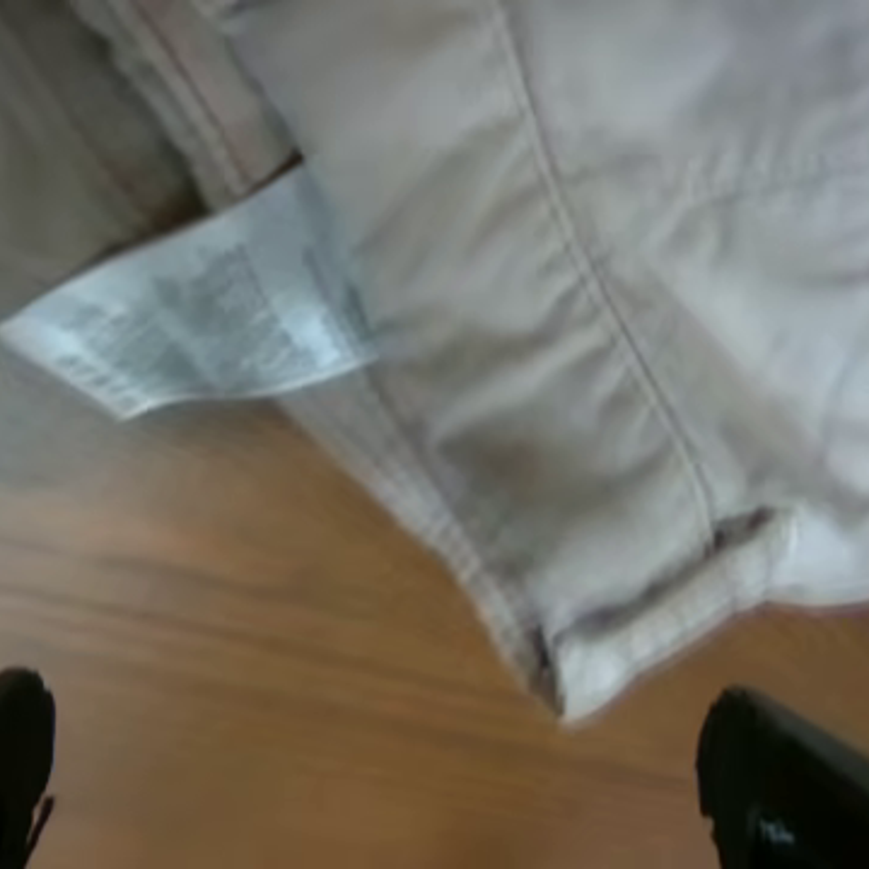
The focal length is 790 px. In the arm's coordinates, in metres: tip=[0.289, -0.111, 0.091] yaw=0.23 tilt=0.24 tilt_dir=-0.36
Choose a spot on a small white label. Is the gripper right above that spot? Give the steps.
Small white label: at (216, 315)
Spot straight below the gripper: (293, 357)
Gap right in the picture ≈ -0.016 m
Gap up in the picture ≈ 0.011 m
Picture right, in the arm's axes = (cos(yaw), sin(yaw)) = (cos(0.23), sin(0.23)) = (0.974, 0.228)
Picture up, in the arm's axes = (-sin(yaw), cos(yaw)) = (-0.228, 0.974)
Move = gap right · picture right + gap up · picture up = -0.016 · (0.974, 0.228) + 0.011 · (-0.228, 0.974) = (-0.018, 0.007) m
New position = tip + move = (0.289, -0.111) + (-0.018, 0.007) = (0.271, -0.104) m
Distance to move = √((-0.018)² + 0.007²) = 0.019 m
Lined up (within 0.02 m)? 0.019 < 0.02, so yes
